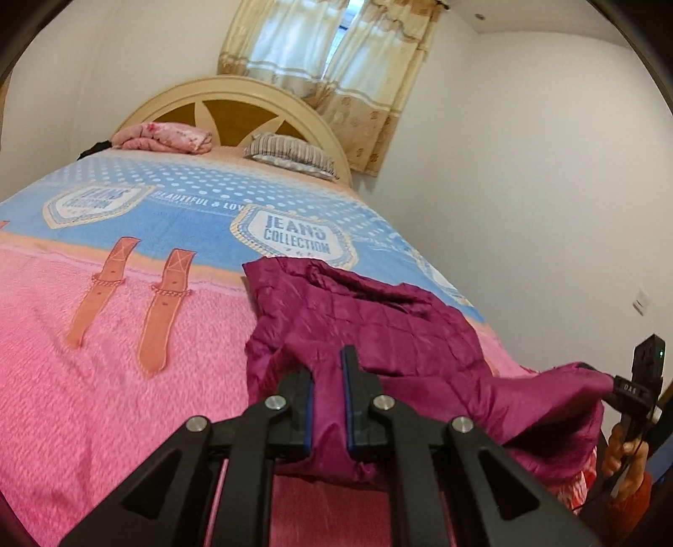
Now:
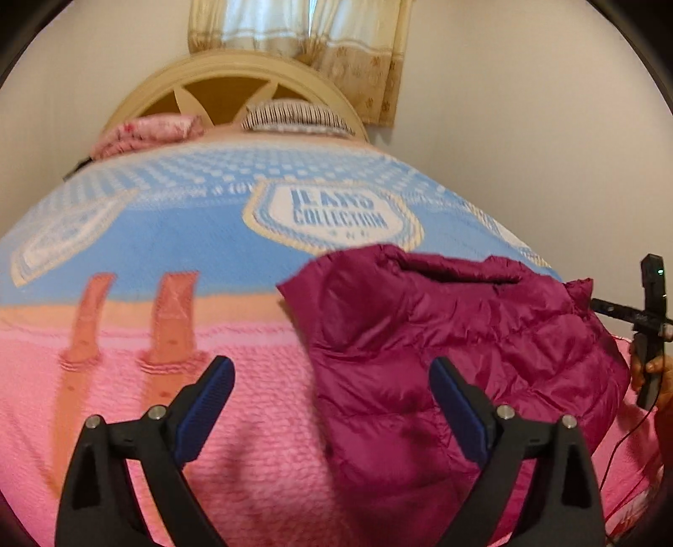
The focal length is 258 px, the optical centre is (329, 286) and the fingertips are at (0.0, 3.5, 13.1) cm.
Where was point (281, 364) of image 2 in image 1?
[234, 305]
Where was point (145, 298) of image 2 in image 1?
[160, 258]
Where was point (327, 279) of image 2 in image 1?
[271, 265]
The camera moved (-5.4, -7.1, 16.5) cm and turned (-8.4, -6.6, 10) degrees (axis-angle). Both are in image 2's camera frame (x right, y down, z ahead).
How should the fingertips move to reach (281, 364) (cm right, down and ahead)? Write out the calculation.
Same point in image 1: (234, 305)
Lens distortion: small
Corrected for the turn = (234, 305) rotated by (8.4, 6.6, -10) degrees = (268, 280)
Shift in y = 280 - 364 = -84 px
Pixels from centre = 280 - 286 = -6 px
Depth = (focal length * move down - pixels from centre * move ahead) / shift = (258 * (-7.1) - (-6) * 16.5) / (-84) = (-1831.8 - (-99)) / (-84) = -1732.8 / (-84) = 20.6 cm
Right of the camera ~ -4.0 cm
Down from the camera ~ 6.5 cm
From the fingertips = (right, down, depth) - fingertips = (-4.0, 6.5, 20.6) - (0.0, 3.5, 13.1) = (-4.0, 3.0, 7.5) cm
Would closing now pinch that exact spot? no
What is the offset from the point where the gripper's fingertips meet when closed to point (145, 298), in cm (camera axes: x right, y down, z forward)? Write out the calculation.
Same point in image 1: (160, 258)
Lens distortion: large, but it has little effect on this depth
Corrected for the turn = (160, 258) rotated by (8.4, 6.6, -10) degrees = (192, 248)
Shift in y = 248 - 298 = -50 px
Pixels from centre = 248 - 286 = -38 px
Depth = (focal length * move down - pixels from centre * move ahead) / shift = (258 * (-7.1) - (-38) * 16.5) / (-50) = (-1831.8 - (-627)) / (-50) = -1204.8 / (-50) = 24.1 cm
Right of the camera ~ -21.0 cm
Down from the camera ~ 1.3 cm
From the fingertips = (right, down, depth) - fingertips = (-21.0, 1.3, 24.1) - (0.0, 3.5, 13.1) = (-21.0, -2.2, 11.0) cm
Would closing now pinch that exact spot? no
